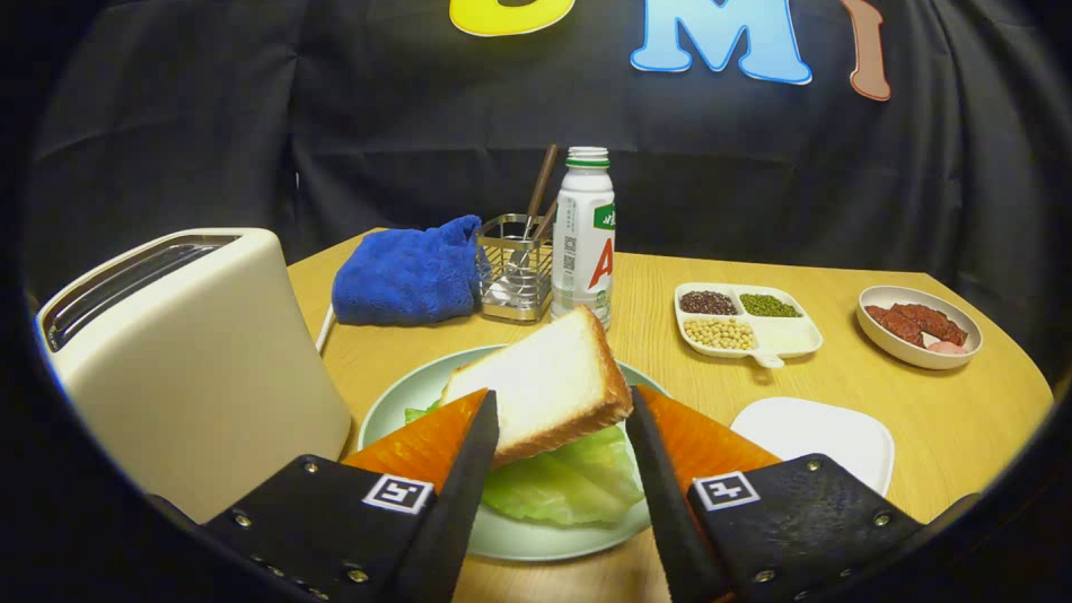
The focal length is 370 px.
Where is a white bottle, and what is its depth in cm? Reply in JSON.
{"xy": [586, 239], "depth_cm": 32.9}
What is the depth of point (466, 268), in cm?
39.9
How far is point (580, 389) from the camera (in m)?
0.131
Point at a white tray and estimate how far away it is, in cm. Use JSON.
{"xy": [816, 436], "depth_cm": 18.6}
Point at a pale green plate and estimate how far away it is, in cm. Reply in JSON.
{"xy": [387, 413], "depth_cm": 21.2}
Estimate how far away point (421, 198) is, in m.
0.762
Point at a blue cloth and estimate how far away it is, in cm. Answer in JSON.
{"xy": [404, 277], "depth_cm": 38.0}
